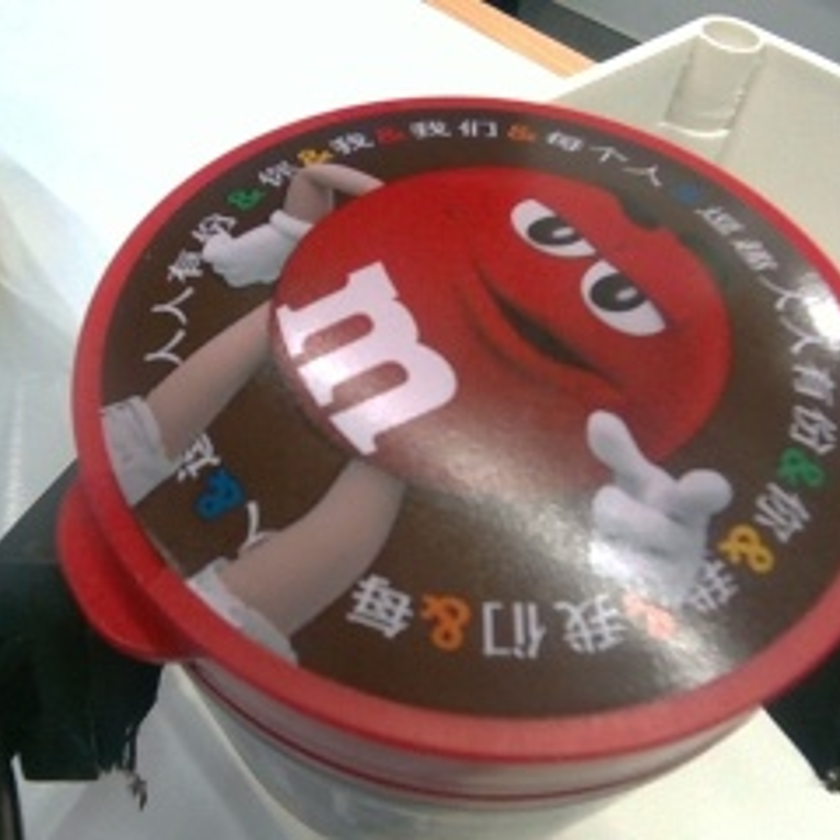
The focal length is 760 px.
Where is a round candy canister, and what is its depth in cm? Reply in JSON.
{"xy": [488, 502], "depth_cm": 6.1}
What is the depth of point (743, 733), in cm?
17.0
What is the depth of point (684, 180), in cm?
8.2
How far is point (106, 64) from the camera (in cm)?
32.1
